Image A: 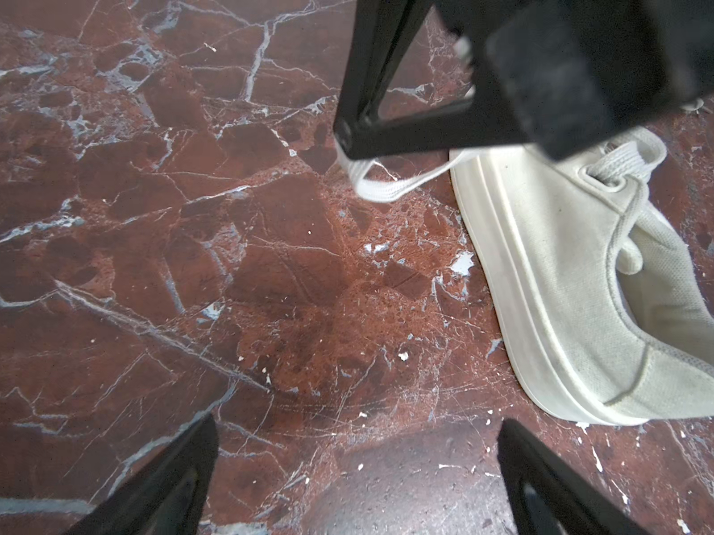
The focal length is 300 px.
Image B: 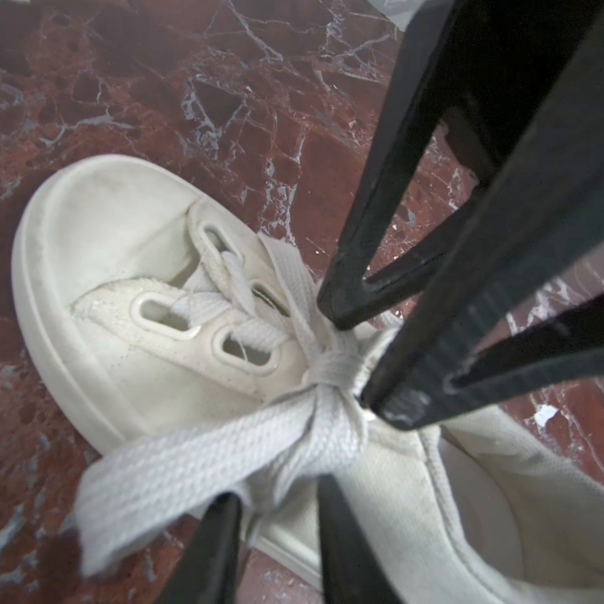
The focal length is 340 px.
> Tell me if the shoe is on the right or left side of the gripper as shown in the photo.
left
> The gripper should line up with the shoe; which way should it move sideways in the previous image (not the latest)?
right
